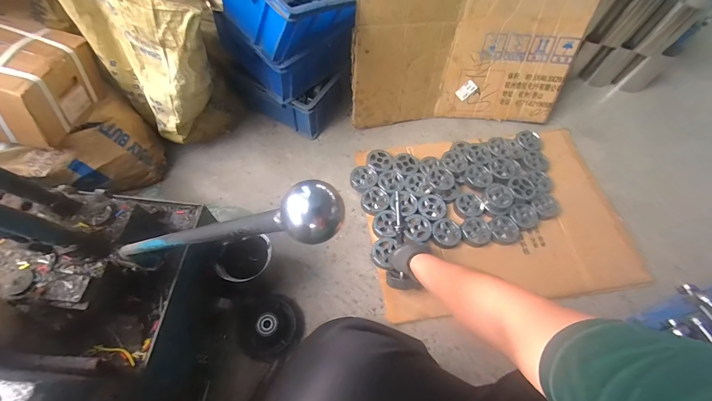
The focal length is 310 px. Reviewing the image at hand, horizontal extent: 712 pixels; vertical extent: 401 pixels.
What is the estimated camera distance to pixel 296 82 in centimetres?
83.7

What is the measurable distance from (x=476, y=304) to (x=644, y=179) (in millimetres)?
1103

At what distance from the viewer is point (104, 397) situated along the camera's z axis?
1.219 ft

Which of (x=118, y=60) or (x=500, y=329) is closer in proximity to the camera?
(x=500, y=329)

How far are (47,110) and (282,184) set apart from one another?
0.521m

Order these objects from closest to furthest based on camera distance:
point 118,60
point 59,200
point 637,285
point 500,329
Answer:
point 500,329 < point 59,200 < point 118,60 < point 637,285

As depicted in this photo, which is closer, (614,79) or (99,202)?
(99,202)

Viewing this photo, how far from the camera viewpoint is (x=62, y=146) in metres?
0.706

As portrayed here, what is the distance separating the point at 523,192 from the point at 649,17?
704mm

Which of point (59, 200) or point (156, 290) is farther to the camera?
point (156, 290)

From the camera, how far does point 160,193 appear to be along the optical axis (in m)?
0.892

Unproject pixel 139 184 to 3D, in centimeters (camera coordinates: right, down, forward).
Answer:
(-59.8, -4.3, 85.8)

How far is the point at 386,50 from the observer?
879mm

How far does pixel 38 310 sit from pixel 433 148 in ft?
3.041

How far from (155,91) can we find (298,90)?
1.118 ft

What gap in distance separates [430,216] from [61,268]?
75.1 cm

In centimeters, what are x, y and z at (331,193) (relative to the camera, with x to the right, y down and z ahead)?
(-1.1, -0.3, 14.2)

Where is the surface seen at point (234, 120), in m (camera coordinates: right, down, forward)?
(-0.399, -0.263, 1.022)

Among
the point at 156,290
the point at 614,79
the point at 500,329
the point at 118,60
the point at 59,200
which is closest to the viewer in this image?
the point at 500,329

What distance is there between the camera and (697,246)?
1.079m

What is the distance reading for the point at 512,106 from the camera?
3.456 ft

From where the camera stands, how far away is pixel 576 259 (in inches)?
35.31

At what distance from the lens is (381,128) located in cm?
104.9
